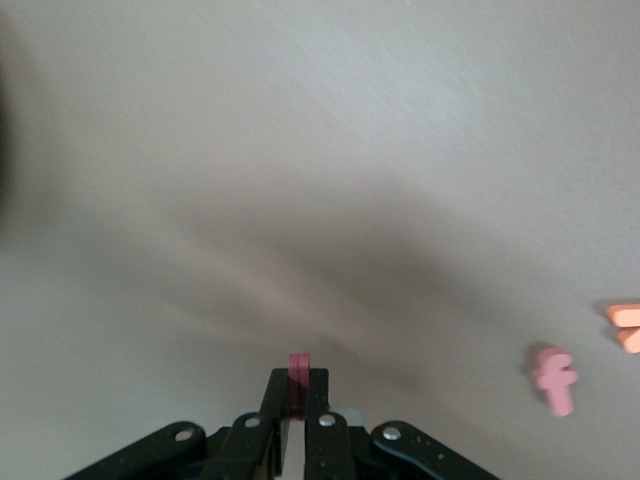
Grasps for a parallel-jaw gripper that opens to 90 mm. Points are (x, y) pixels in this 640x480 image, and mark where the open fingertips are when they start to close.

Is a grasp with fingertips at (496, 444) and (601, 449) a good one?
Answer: No

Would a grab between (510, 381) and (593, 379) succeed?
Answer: Yes

